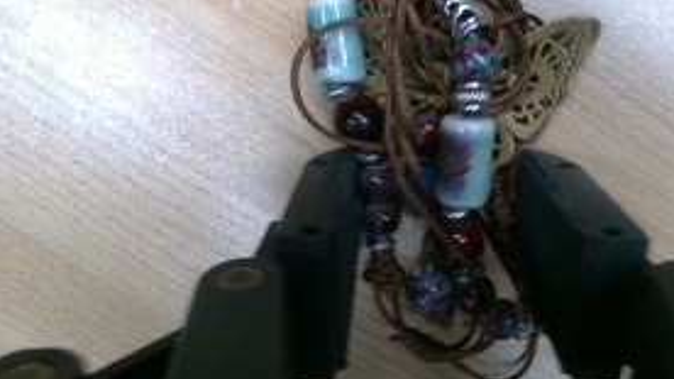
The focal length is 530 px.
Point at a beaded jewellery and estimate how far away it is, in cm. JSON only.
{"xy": [443, 69], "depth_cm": 8.3}
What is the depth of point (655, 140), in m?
0.106
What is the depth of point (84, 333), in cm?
11.3
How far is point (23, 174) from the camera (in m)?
0.107
